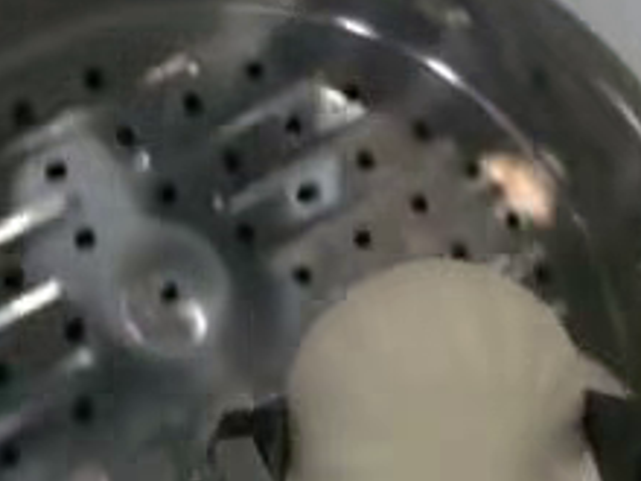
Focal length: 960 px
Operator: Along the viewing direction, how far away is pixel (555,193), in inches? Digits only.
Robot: 12.9
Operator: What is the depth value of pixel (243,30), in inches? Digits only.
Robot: 12.8
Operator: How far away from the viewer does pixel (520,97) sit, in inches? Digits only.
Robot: 12.3
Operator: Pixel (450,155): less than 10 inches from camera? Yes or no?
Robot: no
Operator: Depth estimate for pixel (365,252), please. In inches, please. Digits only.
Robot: 13.1
